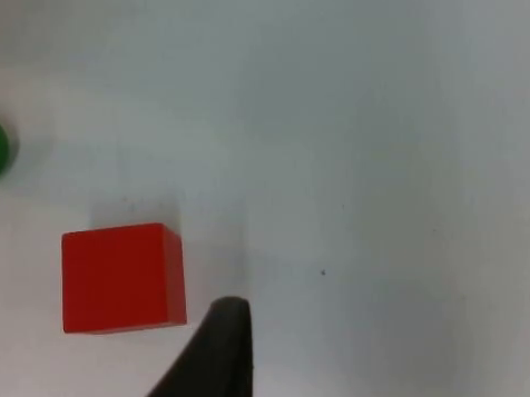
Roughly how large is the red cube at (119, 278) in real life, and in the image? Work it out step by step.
Actual span ≈ 6.3 cm
Opposite edges: (62, 282), (182, 274)
Apparent span = √((182 − 62)² + (282 − 274)²) = 120 px
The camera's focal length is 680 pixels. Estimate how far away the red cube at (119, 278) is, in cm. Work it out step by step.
Depth = focal length × actual span ÷ apparent span = 680 × 6.3 ÷ 120 = 35.7 cm
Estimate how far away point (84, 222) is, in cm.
38.5
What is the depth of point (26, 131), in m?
0.403
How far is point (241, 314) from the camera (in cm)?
10.8
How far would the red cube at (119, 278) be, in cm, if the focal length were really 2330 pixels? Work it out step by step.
Depth = focal length × actual span ÷ apparent span = 2330 × 6.3 ÷ 120 = 122.3 cm
